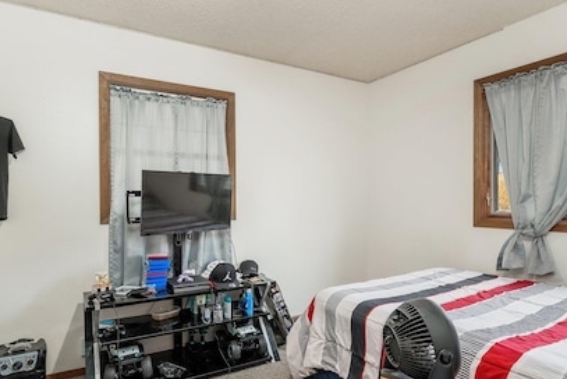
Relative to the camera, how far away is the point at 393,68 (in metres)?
3.83

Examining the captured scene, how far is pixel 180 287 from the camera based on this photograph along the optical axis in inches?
101

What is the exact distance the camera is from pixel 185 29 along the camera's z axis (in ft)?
9.58

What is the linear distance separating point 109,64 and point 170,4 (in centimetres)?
68

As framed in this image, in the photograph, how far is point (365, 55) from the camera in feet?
11.4

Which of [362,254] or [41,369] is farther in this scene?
[362,254]

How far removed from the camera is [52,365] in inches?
98.5

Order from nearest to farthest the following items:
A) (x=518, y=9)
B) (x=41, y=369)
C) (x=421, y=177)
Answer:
(x=41, y=369) → (x=518, y=9) → (x=421, y=177)

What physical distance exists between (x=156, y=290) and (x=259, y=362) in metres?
0.96

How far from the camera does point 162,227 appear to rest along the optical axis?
266 cm

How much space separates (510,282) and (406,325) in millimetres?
1922

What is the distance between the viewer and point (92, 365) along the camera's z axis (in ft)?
7.19

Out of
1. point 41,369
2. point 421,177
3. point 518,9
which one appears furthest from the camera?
point 421,177

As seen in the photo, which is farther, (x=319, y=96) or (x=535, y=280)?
(x=319, y=96)

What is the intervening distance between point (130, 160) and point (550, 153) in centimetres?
310

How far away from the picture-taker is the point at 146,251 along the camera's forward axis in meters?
2.83

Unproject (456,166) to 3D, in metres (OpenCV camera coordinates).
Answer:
(1.54, -0.20, 3.30)

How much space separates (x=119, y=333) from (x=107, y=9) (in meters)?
2.24

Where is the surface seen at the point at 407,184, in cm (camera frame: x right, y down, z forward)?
(126, -4, 375)

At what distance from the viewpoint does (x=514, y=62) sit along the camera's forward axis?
291cm

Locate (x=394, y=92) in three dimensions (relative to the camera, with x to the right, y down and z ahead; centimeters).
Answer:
(118, -101, 393)

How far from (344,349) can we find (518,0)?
260 centimetres

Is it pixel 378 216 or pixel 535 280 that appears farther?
pixel 378 216
